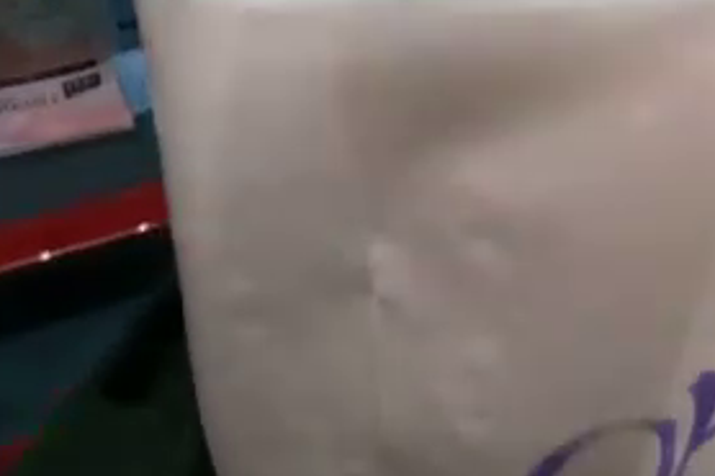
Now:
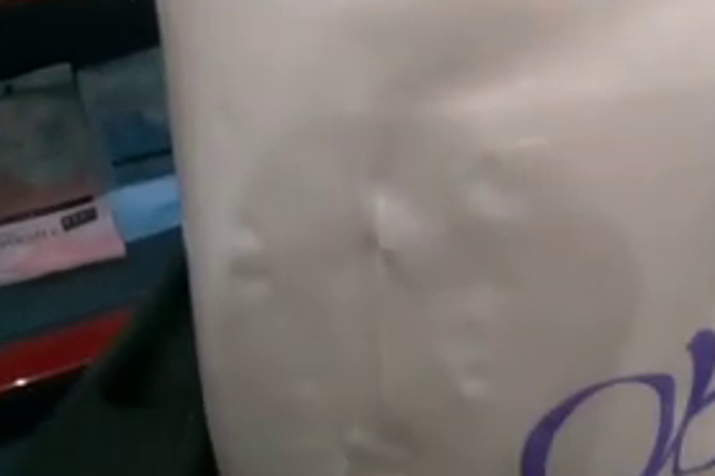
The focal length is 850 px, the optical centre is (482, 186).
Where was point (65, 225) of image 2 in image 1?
[67, 91]
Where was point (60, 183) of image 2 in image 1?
[60, 46]
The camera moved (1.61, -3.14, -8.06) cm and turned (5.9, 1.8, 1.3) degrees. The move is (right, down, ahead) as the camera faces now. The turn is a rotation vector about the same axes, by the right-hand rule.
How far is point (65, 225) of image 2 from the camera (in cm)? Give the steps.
Same point in image 1: (67, 91)
Lens distortion: small
Without the rotation = (67, 91) rotated by (-5.9, -1.8, -1.3) degrees = (35, 188)
Parallax in y = 188 − 225 = -37 px
Pixels from centre = 188 − 186 = 2 px
Depth = (focal length × move down − pixels from centre × move ahead) / parallax = (850 × (-3.14) − 2 × (-8.06)) / (-37) = (-2669 − (-16.12)) / (-37) = -2652.88 / (-37) = 71.7 cm
